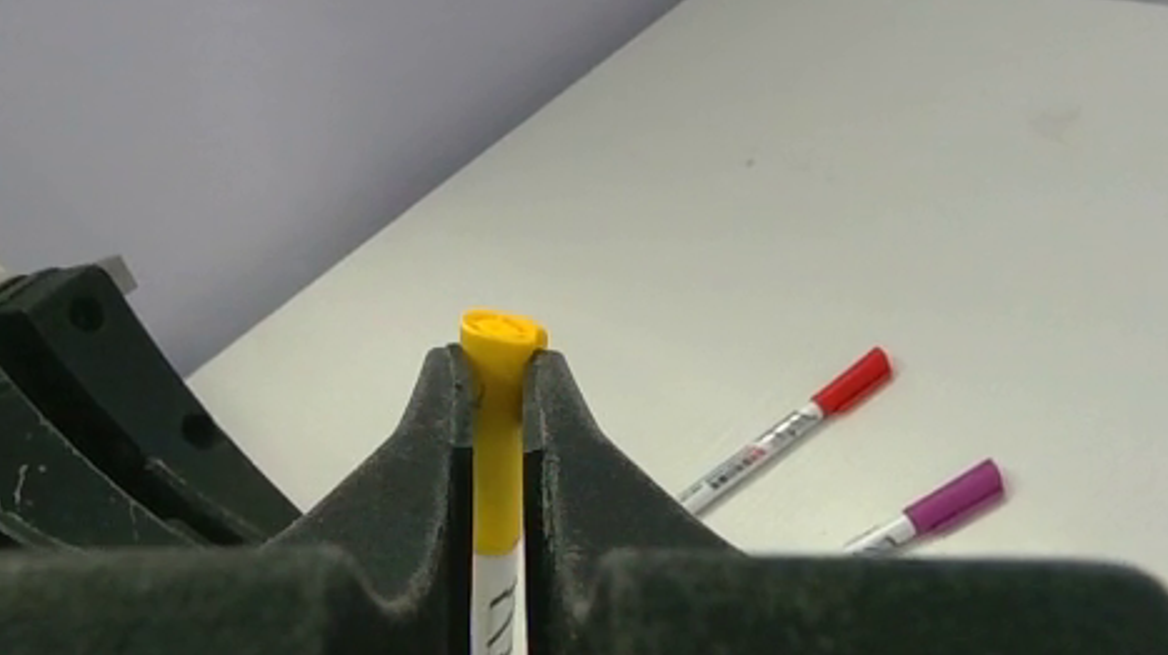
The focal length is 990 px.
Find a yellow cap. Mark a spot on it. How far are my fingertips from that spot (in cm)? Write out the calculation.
Where the fingertips would meet: at (501, 372), depth ≈ 15.0 cm
Yellow cap: at (501, 341), depth ≈ 13.6 cm
Ahead = object depth - fingertip depth = 13.6 - 15.0 = -1.4 cm
Right of the fingertips ≈ 0.0 cm
Down from the fingertips ≈ -0.6 cm
Total distance = sqrt(ahead^2 + right^2 + down^2) = sqrt((-1.4)^2 + 0.0^2 + (-0.6)^2) = 1.5 cm
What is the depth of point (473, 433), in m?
0.113
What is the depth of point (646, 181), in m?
0.666
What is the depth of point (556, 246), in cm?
65.6
